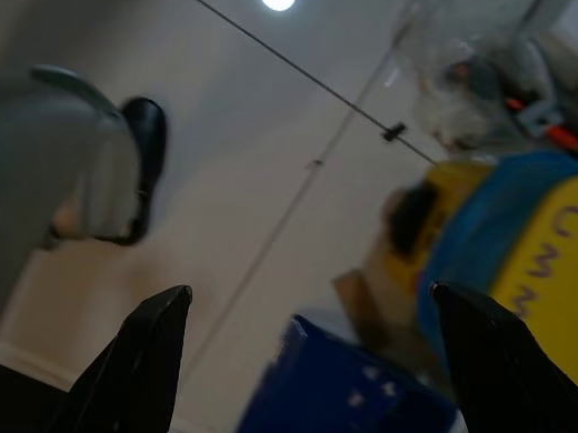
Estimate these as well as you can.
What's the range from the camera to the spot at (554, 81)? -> The distance from the camera to the spot at (554, 81) is 56.9 cm.
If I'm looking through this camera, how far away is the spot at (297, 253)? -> The distance from the camera to the spot at (297, 253) is 64.8 cm.
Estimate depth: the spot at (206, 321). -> Measured from the camera, the spot at (206, 321) is 65.0 cm away.
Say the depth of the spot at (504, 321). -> Looking through the camera, the spot at (504, 321) is about 8.8 cm away.
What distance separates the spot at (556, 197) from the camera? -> The distance between the lens and the spot at (556, 197) is 39.8 cm.
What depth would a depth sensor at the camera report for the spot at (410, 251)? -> The range from the camera to the spot at (410, 251) is 62.4 cm.
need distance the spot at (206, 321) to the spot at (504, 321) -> From the spot at (206, 321) to the spot at (504, 321) it is 59.9 cm.
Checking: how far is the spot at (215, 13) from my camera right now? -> The spot at (215, 13) sits 55.6 cm from the camera.
